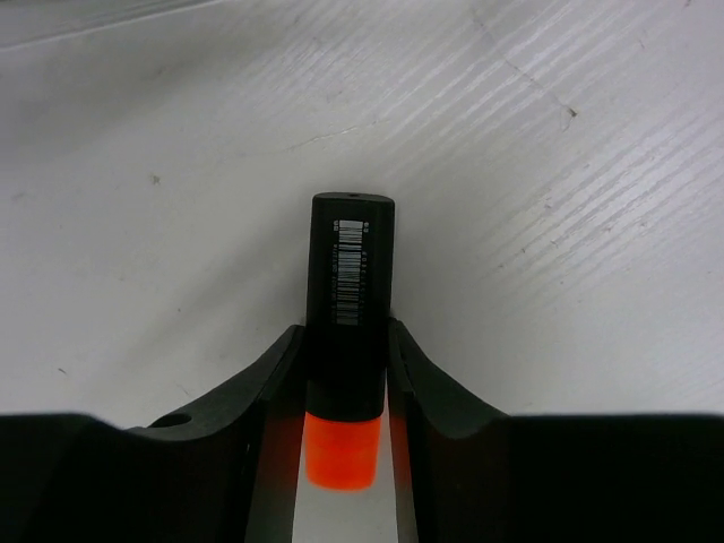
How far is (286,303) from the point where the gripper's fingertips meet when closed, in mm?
24

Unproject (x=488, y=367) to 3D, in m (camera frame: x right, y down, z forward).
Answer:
(0.044, 0.033, 0.159)

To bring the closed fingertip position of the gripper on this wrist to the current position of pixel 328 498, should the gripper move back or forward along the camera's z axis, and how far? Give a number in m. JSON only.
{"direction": "forward", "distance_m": 0.037}

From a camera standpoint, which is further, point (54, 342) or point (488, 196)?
point (54, 342)

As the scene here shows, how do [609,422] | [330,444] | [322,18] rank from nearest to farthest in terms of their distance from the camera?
[609,422] → [322,18] → [330,444]

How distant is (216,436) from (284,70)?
10.3cm

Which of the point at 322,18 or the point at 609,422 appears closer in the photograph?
the point at 609,422

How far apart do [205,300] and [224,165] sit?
0.047 m

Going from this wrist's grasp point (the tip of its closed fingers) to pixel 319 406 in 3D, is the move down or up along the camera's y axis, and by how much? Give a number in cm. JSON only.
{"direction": "down", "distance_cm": 2.5}

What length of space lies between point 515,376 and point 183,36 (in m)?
0.151

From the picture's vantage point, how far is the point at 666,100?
125 millimetres

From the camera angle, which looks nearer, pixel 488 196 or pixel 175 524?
pixel 175 524

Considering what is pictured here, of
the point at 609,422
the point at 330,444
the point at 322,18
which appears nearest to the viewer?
the point at 609,422

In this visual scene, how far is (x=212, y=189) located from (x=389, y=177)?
0.182 ft

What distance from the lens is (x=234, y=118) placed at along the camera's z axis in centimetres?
13.1

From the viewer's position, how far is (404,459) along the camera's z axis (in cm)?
7.4

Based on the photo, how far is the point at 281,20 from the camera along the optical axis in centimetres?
12.1

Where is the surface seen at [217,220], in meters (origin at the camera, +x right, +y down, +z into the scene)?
(-0.047, -0.018, 0.143)

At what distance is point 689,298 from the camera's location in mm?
146

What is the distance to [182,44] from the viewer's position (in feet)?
0.408

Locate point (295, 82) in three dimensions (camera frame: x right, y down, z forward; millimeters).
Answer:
(-20, -55, 127)

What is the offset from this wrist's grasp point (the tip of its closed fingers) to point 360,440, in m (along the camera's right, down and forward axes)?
(0.004, 0.038, 0.004)

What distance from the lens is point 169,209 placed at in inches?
5.60

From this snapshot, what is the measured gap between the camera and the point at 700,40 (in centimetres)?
11.9

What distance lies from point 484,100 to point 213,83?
0.256 feet

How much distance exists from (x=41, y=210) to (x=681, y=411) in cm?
23.4

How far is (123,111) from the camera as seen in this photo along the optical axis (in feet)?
0.431
